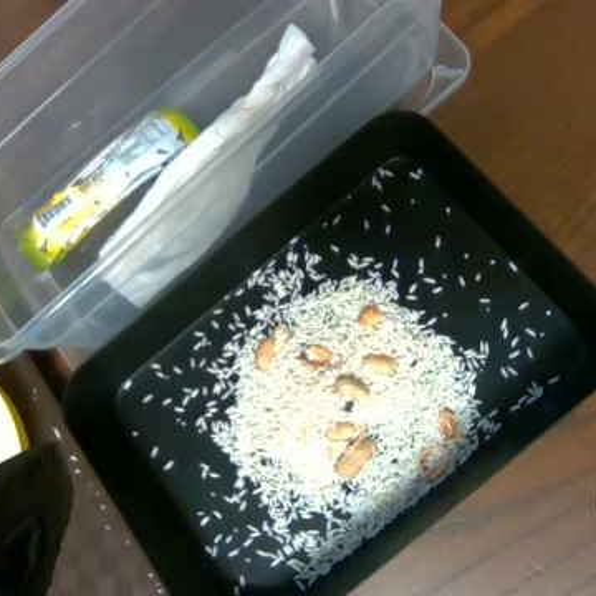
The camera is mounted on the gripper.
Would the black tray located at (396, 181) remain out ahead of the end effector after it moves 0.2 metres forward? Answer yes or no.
Yes
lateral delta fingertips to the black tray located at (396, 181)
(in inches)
right 1.6
